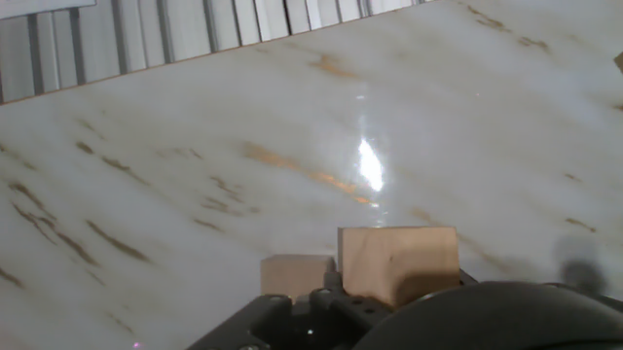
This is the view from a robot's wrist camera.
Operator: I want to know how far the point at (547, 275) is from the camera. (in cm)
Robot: 33.4 centimeters
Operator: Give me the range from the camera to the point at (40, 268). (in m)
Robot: 0.397 meters
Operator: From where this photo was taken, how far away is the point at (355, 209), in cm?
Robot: 36.1 centimeters
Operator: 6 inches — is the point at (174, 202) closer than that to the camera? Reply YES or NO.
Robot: NO
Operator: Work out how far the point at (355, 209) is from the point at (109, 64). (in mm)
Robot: 265 millimeters
